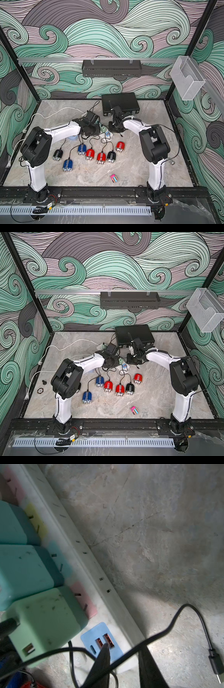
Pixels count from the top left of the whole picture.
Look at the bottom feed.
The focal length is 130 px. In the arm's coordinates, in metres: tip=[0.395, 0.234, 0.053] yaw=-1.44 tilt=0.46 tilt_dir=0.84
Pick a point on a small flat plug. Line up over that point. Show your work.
Small flat plug: at (217, 669)
Spot straight below the gripper: (131, 633)
Offset right in the image ≈ 0.077 m
Offset up in the image ≈ -0.031 m
Image right, in the arm's axes = (cos(yaw), sin(yaw)) = (cos(-1.44), sin(-1.44)) = (0.130, -0.991)
Image up, in the arm's axes = (-sin(yaw), cos(yaw)) = (0.991, 0.130)
Move = offset right × image right + offset up × image up = 0.077 × (0.130, -0.991) + (-0.031) × (0.991, 0.130) = (-0.021, -0.080) m
Target = tip + move = (0.395, 0.234) + (-0.021, -0.080) = (0.374, 0.154) m
Length of the move = √((-0.021)² + (-0.080)²) = 0.083 m
Lined up before the move (within 0.02 m)? 0.083 ≥ 0.02, so no
